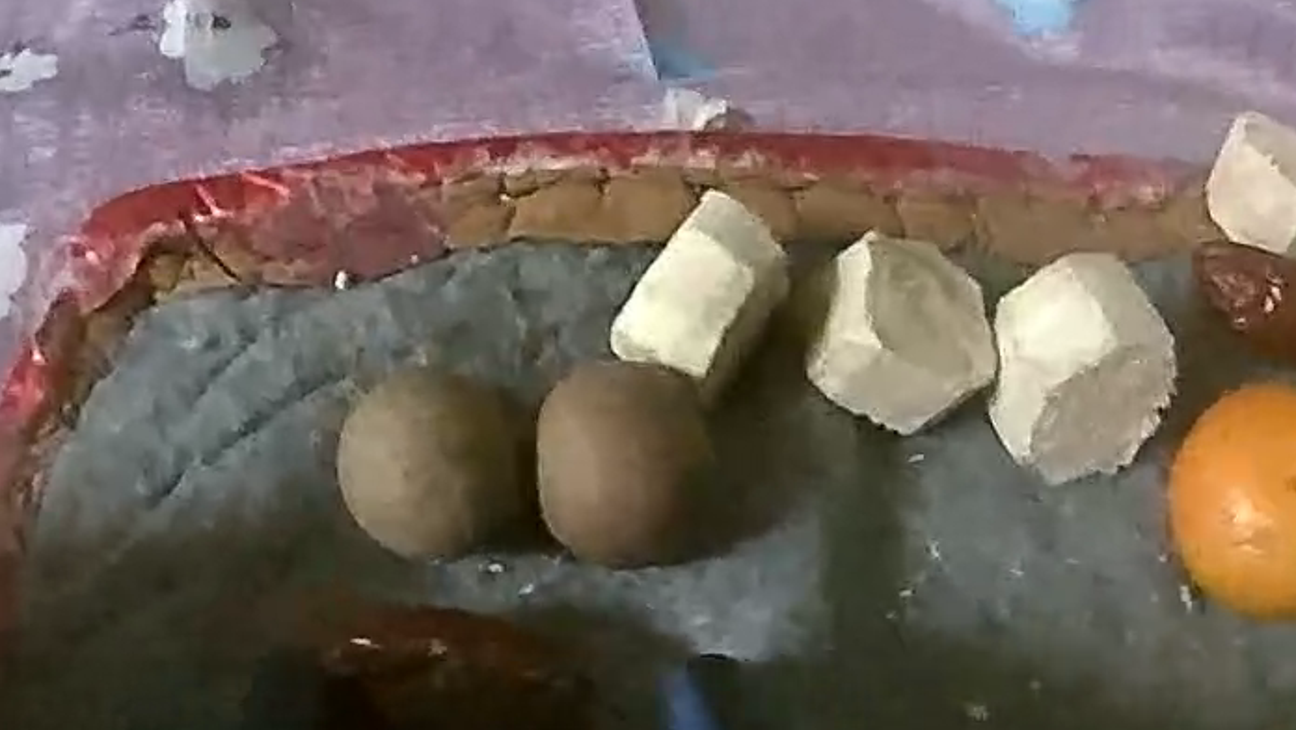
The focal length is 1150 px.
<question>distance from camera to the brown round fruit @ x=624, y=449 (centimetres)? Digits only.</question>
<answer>13.1</answer>
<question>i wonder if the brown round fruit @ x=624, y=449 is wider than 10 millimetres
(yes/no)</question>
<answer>yes</answer>
